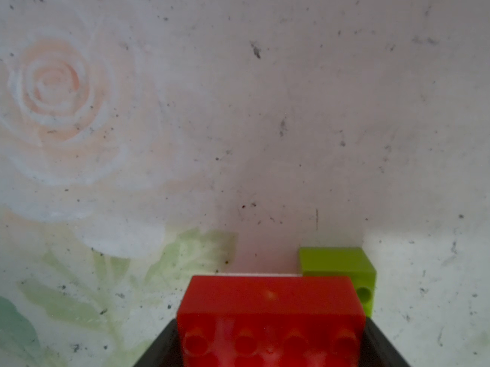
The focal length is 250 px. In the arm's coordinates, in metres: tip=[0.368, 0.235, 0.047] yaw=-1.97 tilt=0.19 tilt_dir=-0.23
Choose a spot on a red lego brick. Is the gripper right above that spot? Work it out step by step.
Red lego brick: pixel (271, 312)
Going straight down, the gripper lands at: (273, 328)
Offset right in the image ≈ 0.000 m
Offset up in the image ≈ 0.015 m
Image right, in the arm's axes = (cos(yaw), sin(yaw)) = (cos(-1.97), sin(-1.97)) = (-0.389, -0.921)
Image up, in the arm's axes = (-sin(yaw), cos(yaw)) = (0.921, -0.389)
Move = offset right × image right + offset up × image up = 0.000 × (-0.389, -0.921) + 0.015 × (0.921, -0.389) = (0.014, -0.006) m
Goal = tip + move = (0.368, 0.235) + (0.014, -0.006) = (0.382, 0.229) m
Length of the move = √(0.014² + (-0.006)²) = 0.015 m
Lined up (within 0.02 m)? 0.015 < 0.02, so yes
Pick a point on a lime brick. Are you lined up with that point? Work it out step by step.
Lime brick: pixel (336, 265)
Going straight down, the gripper lands at: (273, 328)
Offset right in the image ≈ 0.027 m
Offset up in the image ≈ 0.013 m
Image right, in the arm's axes = (cos(yaw), sin(yaw)) = (cos(-1.97), sin(-1.97)) = (-0.389, -0.921)
Image up, in the arm's axes = (-sin(yaw), cos(yaw)) = (0.921, -0.389)
Move = offset right × image right + offset up × image up = 0.027 × (-0.389, -0.921) + 0.013 × (0.921, -0.389) = (0.001, -0.030) m
Goal = tip + move = (0.368, 0.235) + (0.001, -0.030) = (0.369, 0.205) m
Length of the move = √(0.001² + (-0.030)²) = 0.030 m
Lined up (within 0.02 m)? 0.030 ≥ 0.02, so no
